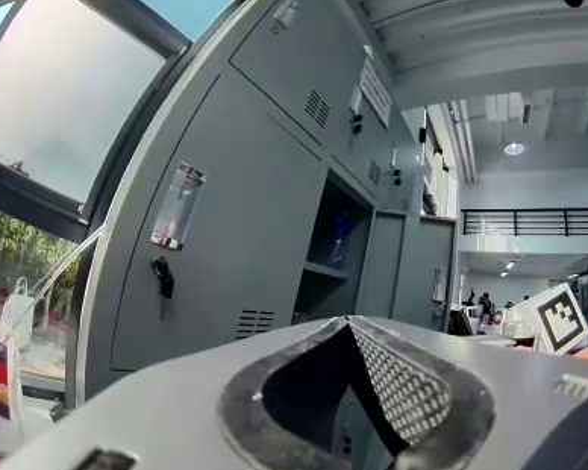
The closed door @ (x=220, y=237) has a depth from the camera of 330 mm.
The spot at pixel (x=331, y=170) has a depth from the camera of 502 mm.
The spot at pixel (x=332, y=117) has a depth from the camera of 488 mm.
